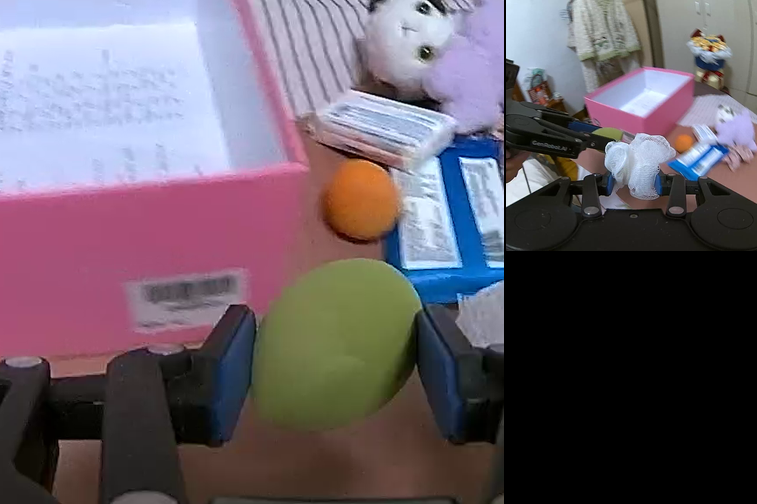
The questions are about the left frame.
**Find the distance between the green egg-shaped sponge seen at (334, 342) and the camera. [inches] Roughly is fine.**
I'd say 5 in.

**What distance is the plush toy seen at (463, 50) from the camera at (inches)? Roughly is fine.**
I'd estimate 15 in.

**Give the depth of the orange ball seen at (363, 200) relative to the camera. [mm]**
Depth: 335 mm.

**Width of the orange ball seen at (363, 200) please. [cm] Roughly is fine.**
About 4 cm, judging by the image.

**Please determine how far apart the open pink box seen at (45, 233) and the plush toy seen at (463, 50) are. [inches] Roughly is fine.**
The distance is about 11 in.

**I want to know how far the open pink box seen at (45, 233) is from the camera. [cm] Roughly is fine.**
It's 21 cm away.

